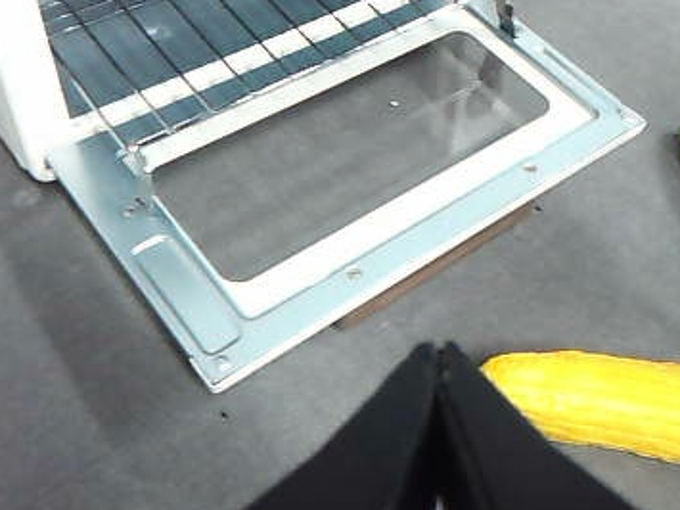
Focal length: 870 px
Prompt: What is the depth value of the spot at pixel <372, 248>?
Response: 17.0 inches

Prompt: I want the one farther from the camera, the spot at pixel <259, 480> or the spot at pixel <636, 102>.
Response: the spot at pixel <636, 102>

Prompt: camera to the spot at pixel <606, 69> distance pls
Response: 23.0 inches

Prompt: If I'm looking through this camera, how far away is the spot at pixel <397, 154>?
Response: 20.8 inches

